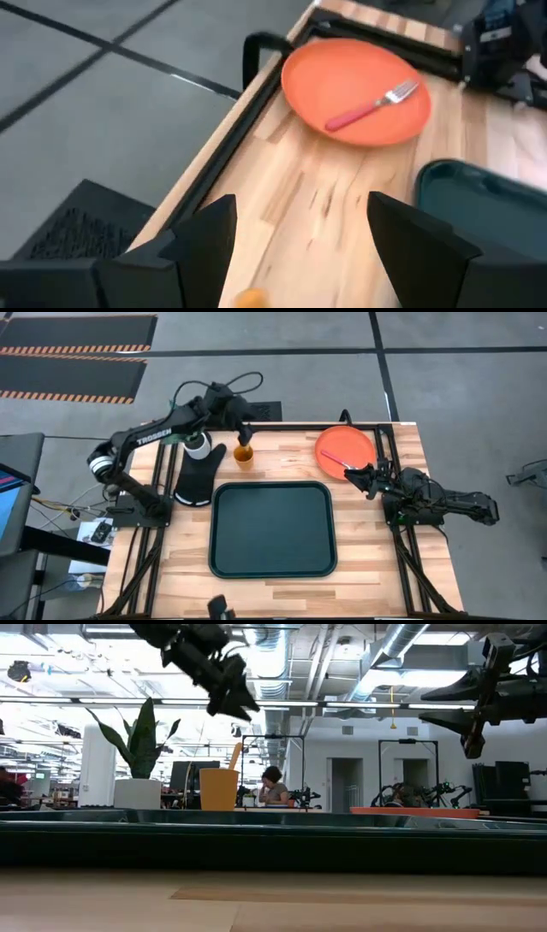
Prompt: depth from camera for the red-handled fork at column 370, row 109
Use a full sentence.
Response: The photo places the red-handled fork at column 370, row 109 at a depth of 47.0 cm.

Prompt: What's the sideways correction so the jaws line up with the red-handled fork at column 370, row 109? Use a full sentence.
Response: Lining my fingers up with the red-handled fork at column 370, row 109 takes a sideways move of 14.9 cm right.

